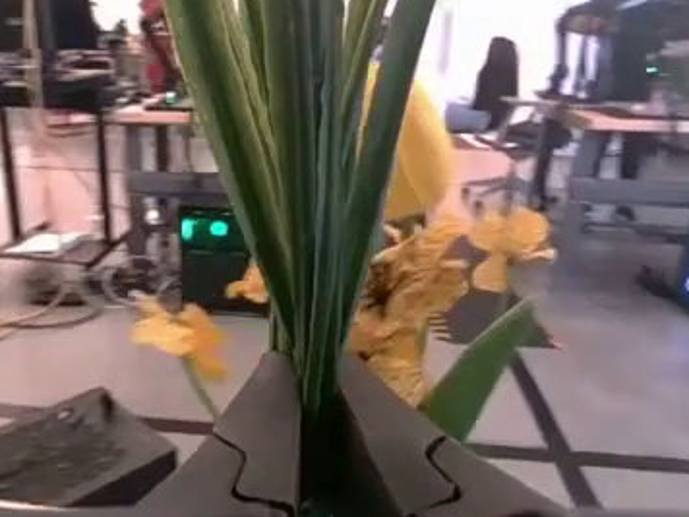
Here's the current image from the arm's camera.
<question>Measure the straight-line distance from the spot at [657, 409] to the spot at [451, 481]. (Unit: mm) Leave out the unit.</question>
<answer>2491</answer>
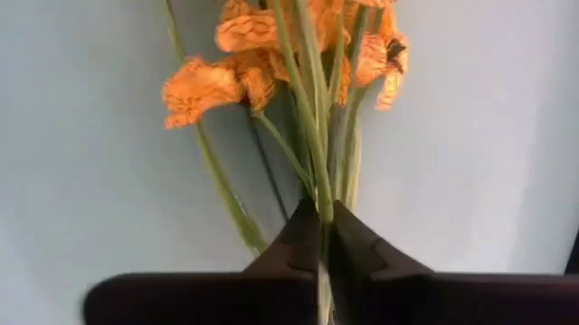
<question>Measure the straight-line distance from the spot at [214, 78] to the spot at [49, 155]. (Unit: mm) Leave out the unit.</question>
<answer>70</answer>
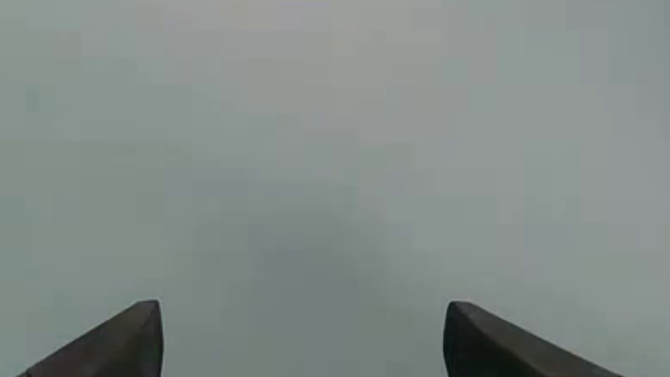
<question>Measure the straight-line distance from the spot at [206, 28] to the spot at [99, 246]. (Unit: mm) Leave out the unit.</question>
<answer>94</answer>
